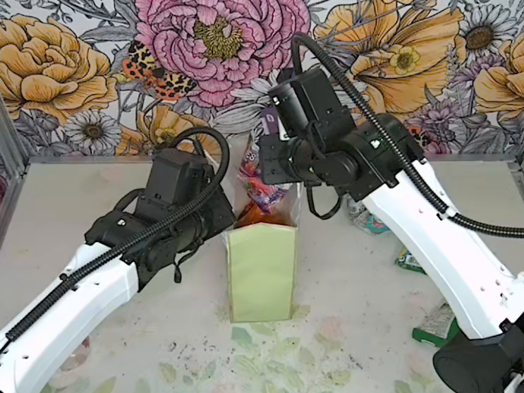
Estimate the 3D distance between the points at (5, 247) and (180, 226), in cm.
61.1
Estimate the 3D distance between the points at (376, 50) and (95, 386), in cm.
81.6
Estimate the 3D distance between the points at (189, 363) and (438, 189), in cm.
56.9
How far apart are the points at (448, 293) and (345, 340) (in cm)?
44.1
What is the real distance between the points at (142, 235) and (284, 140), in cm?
22.9
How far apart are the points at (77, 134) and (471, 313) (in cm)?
97.3
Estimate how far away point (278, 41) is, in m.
1.048
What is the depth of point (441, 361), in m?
0.578
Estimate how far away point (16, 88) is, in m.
1.127
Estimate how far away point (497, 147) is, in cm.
127.3
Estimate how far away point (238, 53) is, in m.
1.065
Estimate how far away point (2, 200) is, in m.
1.222
